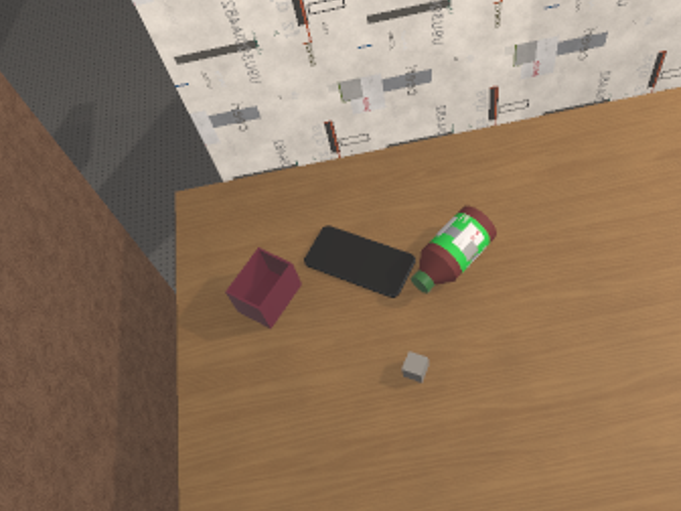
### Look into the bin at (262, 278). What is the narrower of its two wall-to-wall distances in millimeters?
51

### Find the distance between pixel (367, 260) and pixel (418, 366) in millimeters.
181

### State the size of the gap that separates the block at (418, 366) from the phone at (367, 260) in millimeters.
91

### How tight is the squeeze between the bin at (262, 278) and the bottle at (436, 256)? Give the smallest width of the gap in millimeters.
156

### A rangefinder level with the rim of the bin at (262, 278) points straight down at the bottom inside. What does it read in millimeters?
56

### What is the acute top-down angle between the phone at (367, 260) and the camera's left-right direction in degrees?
27

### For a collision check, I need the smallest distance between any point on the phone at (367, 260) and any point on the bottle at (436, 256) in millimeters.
16

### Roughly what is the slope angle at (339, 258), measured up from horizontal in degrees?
0

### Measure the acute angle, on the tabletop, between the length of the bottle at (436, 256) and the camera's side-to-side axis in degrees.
46

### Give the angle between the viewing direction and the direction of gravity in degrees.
32

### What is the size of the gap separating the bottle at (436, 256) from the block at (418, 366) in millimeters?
85

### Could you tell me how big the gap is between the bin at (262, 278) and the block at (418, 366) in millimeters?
189

